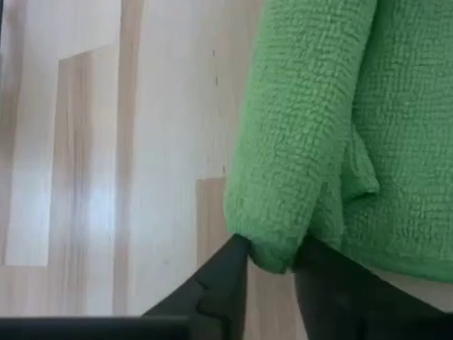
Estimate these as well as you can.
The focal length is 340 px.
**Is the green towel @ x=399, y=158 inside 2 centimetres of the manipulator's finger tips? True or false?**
False.

